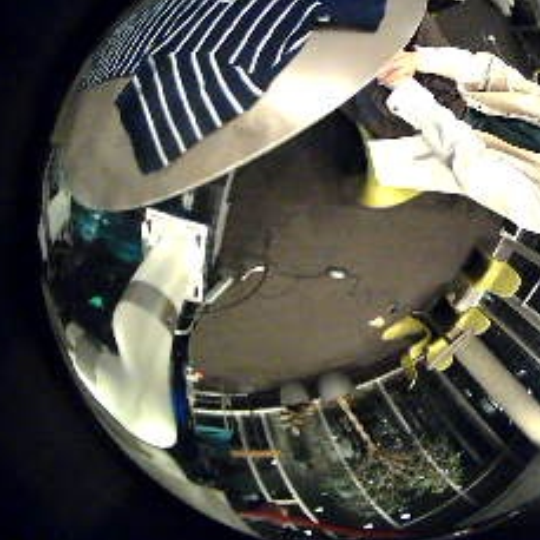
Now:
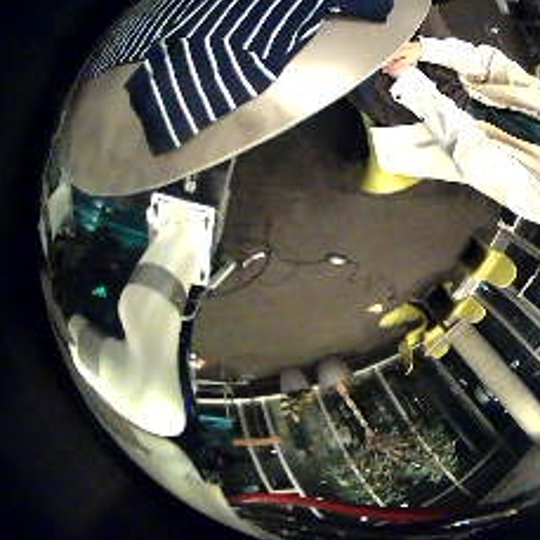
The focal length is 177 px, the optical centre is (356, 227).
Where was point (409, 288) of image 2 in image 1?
[411, 301]
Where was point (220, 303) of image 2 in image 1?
[218, 316]
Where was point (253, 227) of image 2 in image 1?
[252, 241]
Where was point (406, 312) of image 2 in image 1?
[409, 325]
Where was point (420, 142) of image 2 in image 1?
[419, 154]
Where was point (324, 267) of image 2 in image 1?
[324, 281]
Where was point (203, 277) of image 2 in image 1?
[197, 293]
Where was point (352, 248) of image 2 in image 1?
[353, 262]
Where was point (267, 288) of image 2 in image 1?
[267, 302]
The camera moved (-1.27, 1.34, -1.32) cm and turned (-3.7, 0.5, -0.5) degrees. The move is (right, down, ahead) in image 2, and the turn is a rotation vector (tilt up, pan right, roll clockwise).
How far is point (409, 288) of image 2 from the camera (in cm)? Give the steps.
Same point in image 1: (411, 301)
Lens distortion: small
With the camera's turn undone = (411, 301) rotated by (3.7, -0.5, 0.5) degrees = (407, 288)
Disparity in x = 407 - 409 = -2 px, too small to triangulate
Estimated depth: about 218.9 cm
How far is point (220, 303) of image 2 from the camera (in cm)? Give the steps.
Same point in image 1: (218, 316)
Lens distortion: too large to triangulate
Estimated depth: about 114.0 cm
